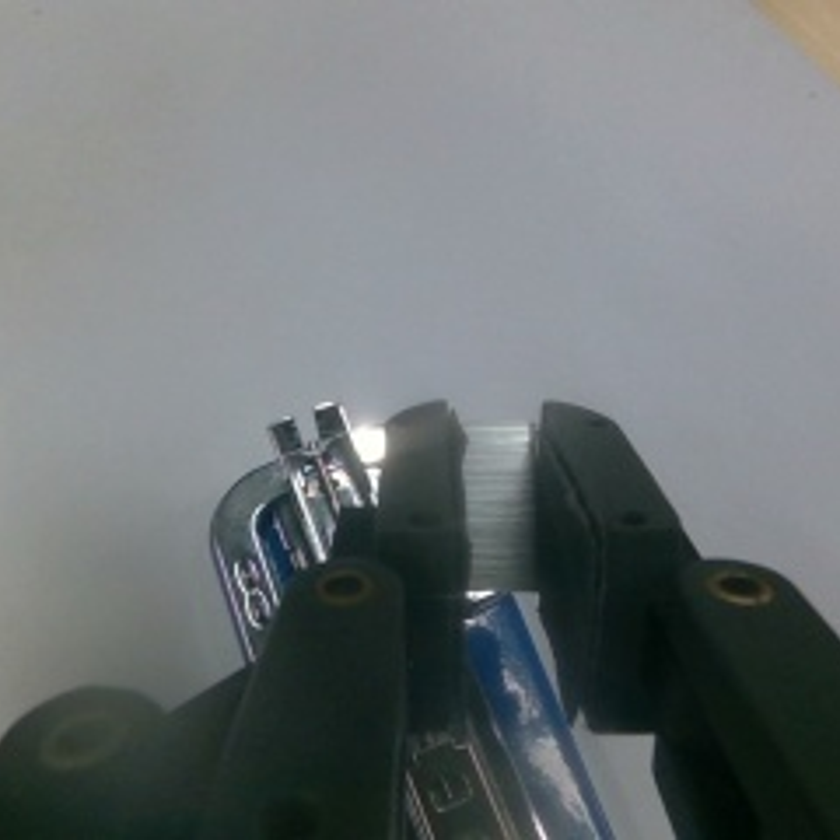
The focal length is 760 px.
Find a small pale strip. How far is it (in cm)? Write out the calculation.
Position in the image: (495, 502)
Opposite edges: (498, 425), (498, 589)
Span in pixels = 589 - 425 = 164 px
Physical span ~ 2.4 cm
Distance = focal length * physical span / span in pixels = 760 * 2.4 / 164 = 11.1 cm
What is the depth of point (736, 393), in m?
0.20
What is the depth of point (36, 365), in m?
0.20
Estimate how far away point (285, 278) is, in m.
0.21
